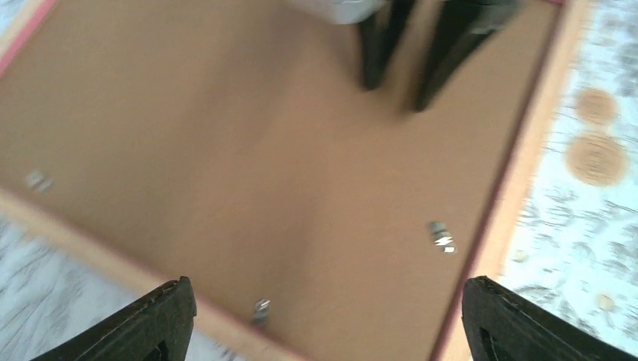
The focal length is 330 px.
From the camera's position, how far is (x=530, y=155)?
0.225 metres

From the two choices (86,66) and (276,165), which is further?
(86,66)

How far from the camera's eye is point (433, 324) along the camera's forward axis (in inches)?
8.19

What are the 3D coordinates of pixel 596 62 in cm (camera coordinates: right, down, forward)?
(20.9, -8.8, 24.4)

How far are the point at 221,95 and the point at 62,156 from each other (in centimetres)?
14.3

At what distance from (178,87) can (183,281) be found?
0.226 metres

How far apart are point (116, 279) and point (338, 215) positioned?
157 mm

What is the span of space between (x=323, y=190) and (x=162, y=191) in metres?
0.125

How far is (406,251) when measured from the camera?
0.221m

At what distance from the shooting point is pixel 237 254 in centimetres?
23.2

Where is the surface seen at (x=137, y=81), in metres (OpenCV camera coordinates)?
(-0.158, -0.085, 0.279)

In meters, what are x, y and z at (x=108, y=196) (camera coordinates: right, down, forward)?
(-0.167, 0.014, 0.255)

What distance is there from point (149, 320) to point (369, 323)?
0.561ft

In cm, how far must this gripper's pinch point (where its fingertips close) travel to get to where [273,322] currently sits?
14.1

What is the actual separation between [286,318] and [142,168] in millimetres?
162

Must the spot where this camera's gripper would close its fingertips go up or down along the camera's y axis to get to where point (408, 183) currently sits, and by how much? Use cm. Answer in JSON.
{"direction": "up", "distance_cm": 3.1}

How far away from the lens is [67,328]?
0.764 feet

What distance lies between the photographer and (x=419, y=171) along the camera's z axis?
0.232 metres

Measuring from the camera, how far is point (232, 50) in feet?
0.909

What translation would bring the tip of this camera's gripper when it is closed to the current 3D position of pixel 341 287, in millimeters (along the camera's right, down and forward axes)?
(12, 39, 126)

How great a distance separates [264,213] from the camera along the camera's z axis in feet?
0.786

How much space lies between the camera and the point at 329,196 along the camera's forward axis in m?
0.238

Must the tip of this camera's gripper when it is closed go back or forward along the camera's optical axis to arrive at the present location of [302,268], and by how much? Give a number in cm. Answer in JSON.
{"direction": "forward", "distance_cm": 13.1}

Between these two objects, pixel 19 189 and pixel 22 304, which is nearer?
pixel 22 304

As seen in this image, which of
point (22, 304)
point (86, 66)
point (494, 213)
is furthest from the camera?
point (86, 66)

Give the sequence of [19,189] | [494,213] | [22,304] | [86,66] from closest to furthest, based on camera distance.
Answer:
[494,213], [22,304], [19,189], [86,66]

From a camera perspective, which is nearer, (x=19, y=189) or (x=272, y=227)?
(x=272, y=227)
